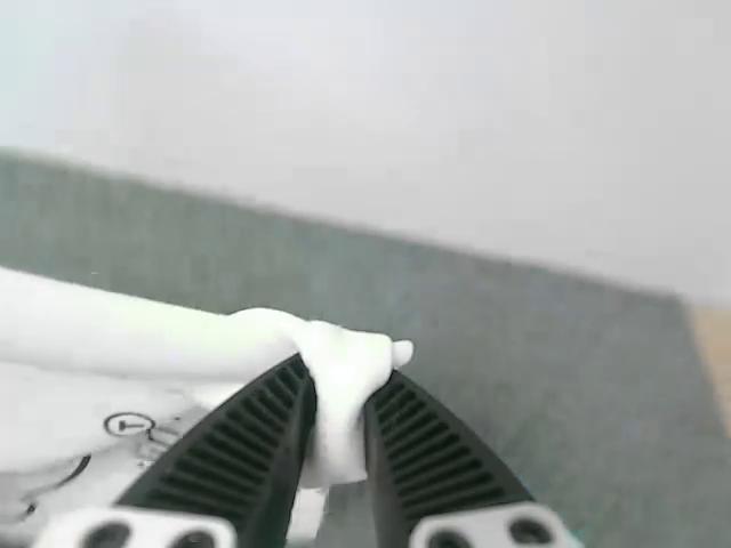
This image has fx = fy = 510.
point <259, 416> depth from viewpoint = 10.3 centimeters.
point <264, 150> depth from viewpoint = 48.4 centimeters.
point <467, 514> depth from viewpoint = 7.7 centimeters.
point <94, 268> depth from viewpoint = 45.5 centimeters.
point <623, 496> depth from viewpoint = 43.2 centimeters.
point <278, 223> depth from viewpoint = 52.7 centimeters.
